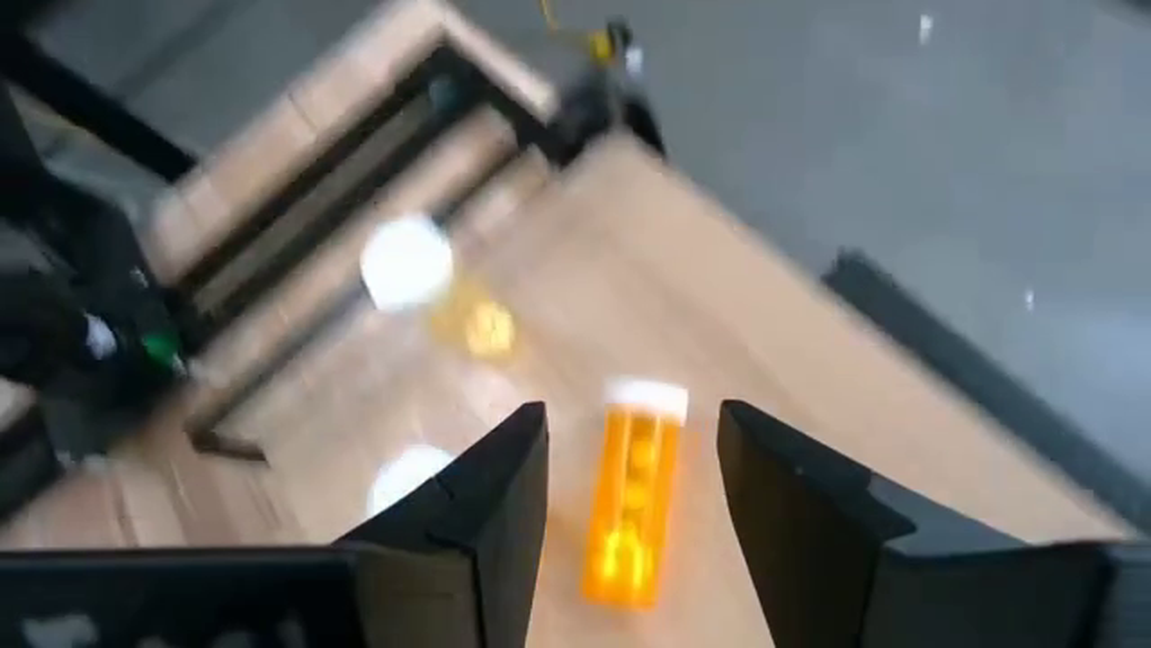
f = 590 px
### Suppose the robot spins its wrist half a turn around the camera's viewing axis. Would the yellow bottle located at <425, 279> then appear left or right of the orange bottle located at <632, 499>?
right

### Treated as a south-up map, would the yellow bottle located at <425, 279> lie to the south of the orange bottle located at <632, 499>?
yes

### If a zoomed-in crop is centered on the yellow bottle located at <425, 279> and I want it on the orange bottle located at <632, 499> instead, which way do I slide the crop, right or left?
right

